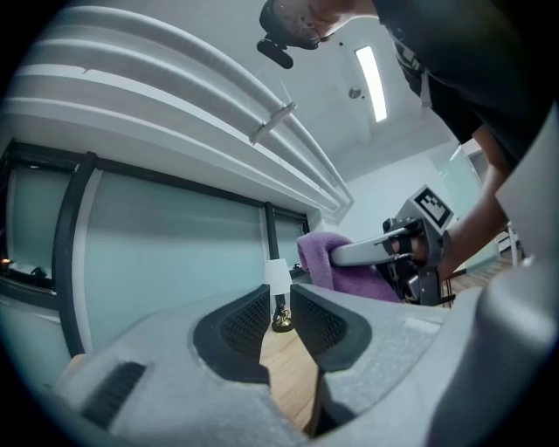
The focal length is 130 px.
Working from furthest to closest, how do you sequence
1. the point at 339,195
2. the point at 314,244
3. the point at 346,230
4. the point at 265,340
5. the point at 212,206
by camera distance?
1. the point at 346,230
2. the point at 339,195
3. the point at 212,206
4. the point at 265,340
5. the point at 314,244

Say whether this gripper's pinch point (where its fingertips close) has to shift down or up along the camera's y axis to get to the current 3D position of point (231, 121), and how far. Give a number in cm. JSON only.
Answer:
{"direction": "up", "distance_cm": 71.3}

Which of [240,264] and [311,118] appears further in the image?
[311,118]

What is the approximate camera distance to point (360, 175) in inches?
113.75

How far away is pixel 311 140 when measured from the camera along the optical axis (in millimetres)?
1005

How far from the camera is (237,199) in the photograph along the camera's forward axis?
1.256 m

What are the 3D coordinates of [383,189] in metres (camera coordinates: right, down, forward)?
(2.369, -0.773, 2.549)

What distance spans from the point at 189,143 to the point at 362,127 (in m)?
3.254

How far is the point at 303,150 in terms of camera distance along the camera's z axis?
84.14 inches

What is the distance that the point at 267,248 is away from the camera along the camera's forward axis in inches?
58.02

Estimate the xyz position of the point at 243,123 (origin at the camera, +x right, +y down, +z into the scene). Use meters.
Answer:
(-0.251, -0.665, 0.748)

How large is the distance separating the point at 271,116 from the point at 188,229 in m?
0.982

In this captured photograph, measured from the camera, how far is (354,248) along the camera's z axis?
0.460ft

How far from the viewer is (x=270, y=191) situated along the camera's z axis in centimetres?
130.6

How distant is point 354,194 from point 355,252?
336.9cm

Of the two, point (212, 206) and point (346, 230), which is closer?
point (212, 206)

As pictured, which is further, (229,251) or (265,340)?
(229,251)

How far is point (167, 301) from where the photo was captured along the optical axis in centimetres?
61.4

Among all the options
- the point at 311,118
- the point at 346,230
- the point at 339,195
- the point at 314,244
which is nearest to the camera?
the point at 314,244

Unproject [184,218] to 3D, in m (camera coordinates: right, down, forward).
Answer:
(-0.717, -0.029, 0.863)

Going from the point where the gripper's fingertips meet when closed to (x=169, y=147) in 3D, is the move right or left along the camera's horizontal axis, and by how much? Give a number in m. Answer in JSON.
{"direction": "left", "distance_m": 0.652}

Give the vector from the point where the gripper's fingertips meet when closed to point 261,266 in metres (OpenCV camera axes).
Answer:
(-0.207, 0.408, 1.221)

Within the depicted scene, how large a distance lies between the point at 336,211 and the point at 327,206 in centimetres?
53.8

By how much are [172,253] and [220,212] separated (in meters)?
0.525

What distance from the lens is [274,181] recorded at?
1.320 metres

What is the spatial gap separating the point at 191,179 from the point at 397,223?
119.0 centimetres

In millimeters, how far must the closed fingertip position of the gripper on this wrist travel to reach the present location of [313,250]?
63
